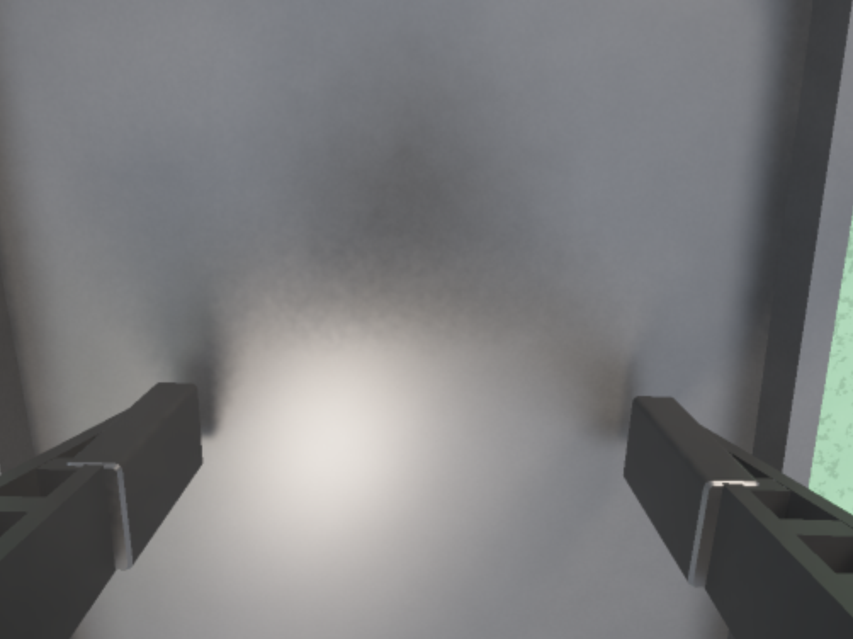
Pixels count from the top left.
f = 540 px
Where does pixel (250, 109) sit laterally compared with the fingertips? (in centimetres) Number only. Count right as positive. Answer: -3
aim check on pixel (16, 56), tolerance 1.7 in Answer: No.
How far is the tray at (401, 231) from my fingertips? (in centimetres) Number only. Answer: 4
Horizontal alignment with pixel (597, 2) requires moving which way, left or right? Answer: right
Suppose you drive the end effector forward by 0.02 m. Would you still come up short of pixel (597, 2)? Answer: No.
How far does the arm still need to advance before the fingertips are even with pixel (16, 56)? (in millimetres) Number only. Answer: 6
